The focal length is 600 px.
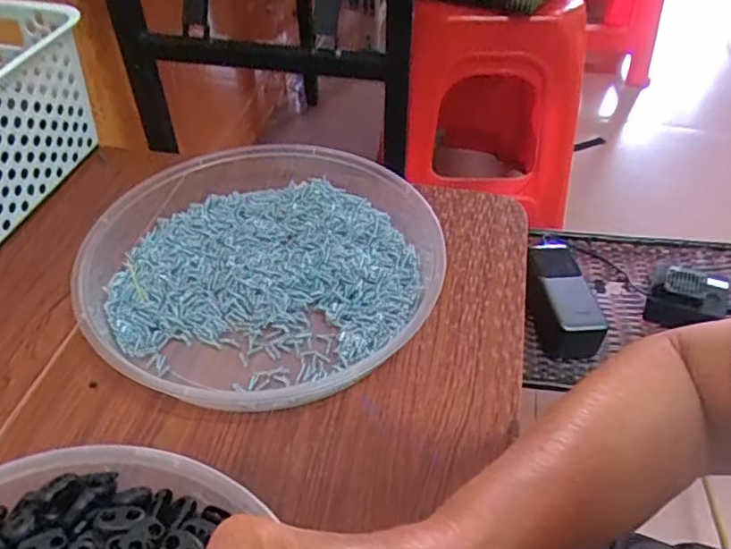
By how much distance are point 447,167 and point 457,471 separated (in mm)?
1437

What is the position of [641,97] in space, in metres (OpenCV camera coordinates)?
(0.943, -0.607, 2.069)

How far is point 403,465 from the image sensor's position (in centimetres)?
32.7

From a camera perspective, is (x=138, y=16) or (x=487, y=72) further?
(x=487, y=72)

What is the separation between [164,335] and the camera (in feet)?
1.270

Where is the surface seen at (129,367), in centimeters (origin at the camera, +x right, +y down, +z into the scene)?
(-13.0, 5.1, 33.3)

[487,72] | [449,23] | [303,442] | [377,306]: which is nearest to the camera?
[303,442]

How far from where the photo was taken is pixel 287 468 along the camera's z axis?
329 mm

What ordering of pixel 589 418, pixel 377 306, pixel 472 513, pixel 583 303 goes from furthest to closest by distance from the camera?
pixel 583 303 > pixel 377 306 > pixel 589 418 > pixel 472 513

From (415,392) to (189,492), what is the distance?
0.465 ft

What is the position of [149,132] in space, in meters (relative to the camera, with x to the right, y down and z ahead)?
(-0.319, -0.209, 0.894)

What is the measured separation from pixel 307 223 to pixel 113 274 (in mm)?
141

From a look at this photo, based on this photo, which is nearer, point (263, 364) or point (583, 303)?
point (263, 364)

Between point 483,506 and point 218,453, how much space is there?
0.173 metres

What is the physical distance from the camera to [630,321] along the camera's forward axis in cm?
68.8

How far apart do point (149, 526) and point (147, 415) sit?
0.100 m

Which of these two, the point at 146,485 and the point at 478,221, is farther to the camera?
the point at 478,221

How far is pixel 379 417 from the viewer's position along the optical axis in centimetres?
35.3

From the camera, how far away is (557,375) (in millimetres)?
628

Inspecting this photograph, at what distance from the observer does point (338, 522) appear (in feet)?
1.026

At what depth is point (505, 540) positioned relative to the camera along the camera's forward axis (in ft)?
0.683

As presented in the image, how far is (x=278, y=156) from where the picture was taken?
492 millimetres

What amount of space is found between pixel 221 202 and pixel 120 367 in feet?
0.600
